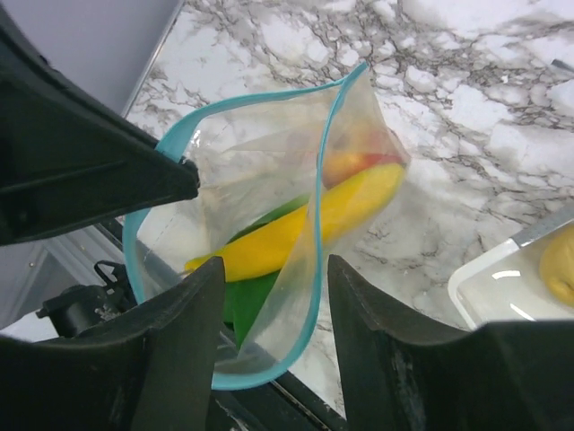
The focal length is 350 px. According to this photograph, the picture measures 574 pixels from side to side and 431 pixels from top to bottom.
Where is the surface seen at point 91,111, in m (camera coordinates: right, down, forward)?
(-0.083, -0.045, 0.147)

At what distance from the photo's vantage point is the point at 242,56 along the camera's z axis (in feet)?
1.600

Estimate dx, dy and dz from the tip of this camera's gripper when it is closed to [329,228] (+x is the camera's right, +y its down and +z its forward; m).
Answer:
(0.032, -0.012, 0.081)

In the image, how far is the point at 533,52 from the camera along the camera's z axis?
352 millimetres

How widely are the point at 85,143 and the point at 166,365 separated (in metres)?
0.111

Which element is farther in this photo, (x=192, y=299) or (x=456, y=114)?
(x=456, y=114)

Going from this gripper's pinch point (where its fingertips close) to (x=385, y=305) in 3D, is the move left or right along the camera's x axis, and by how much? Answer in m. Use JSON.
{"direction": "right", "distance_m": 0.030}

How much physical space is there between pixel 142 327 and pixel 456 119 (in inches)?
15.22

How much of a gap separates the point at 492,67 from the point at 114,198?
0.388m

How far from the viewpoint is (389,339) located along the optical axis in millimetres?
62

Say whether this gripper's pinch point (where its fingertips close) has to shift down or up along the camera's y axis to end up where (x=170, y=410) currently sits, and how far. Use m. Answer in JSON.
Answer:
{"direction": "down", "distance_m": 0.024}

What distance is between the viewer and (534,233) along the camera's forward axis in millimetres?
268

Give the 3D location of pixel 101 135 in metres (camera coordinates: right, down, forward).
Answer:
(-0.079, -0.035, 0.147)

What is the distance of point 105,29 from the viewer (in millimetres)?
522

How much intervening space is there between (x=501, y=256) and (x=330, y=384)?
0.234 m

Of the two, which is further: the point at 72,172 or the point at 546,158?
the point at 546,158

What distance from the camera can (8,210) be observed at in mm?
137

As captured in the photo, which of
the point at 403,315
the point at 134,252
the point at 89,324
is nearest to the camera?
the point at 403,315

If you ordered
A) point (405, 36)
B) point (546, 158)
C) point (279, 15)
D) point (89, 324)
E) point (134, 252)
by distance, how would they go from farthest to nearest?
point (279, 15), point (405, 36), point (89, 324), point (546, 158), point (134, 252)

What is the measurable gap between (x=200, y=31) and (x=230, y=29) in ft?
0.176

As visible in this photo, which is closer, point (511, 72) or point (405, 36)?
point (511, 72)

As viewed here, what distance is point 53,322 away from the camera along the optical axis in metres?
0.358

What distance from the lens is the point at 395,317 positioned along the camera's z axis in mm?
81

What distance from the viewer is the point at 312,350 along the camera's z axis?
0.409 meters

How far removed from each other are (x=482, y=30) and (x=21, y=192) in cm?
43.5

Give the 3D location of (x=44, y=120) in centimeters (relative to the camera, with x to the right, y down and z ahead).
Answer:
(-9.6, -3.8, 13.6)

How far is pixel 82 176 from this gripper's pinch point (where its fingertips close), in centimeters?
9.1
